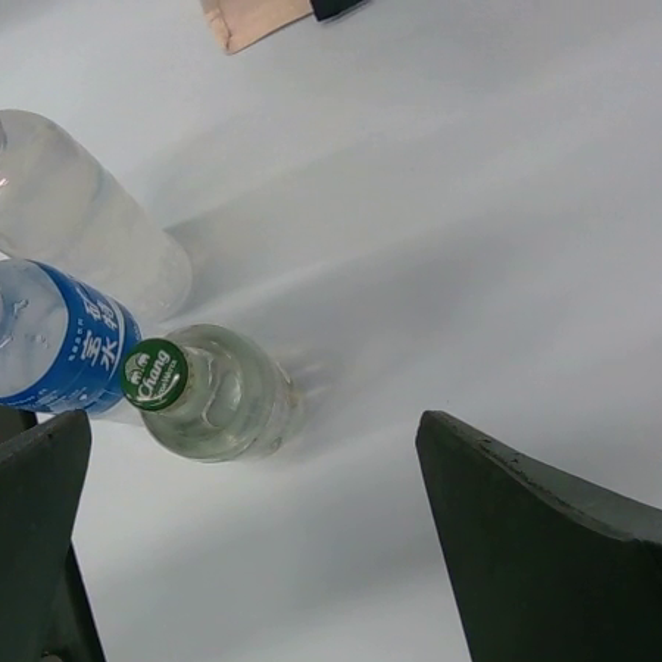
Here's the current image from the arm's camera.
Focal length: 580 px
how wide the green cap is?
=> Approx. 1 in.
